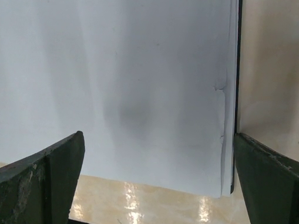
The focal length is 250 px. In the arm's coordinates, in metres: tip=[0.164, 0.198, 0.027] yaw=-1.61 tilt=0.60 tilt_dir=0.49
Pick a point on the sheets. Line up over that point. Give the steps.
Sheets: at (91, 48)
Spot straight below the gripper: (165, 127)
Gap right in the image ≈ -0.047 m
Gap up in the image ≈ 0.047 m
Image right, in the arm's axes = (cos(yaw), sin(yaw)) = (cos(-1.61), sin(-1.61)) = (-0.039, -0.999)
Image up, in the arm's axes = (-sin(yaw), cos(yaw)) = (0.999, -0.039)
Move = gap right × image right + gap up × image up = -0.047 × (-0.039, -0.999) + 0.047 × (0.999, -0.039) = (0.049, 0.045) m
Target = tip + move = (0.164, 0.198) + (0.049, 0.045) = (0.213, 0.243) m
Distance to move = √(0.049² + 0.045²) = 0.067 m
Lined up to begin with (within 0.02 m)? 0.067 ≥ 0.02, so no
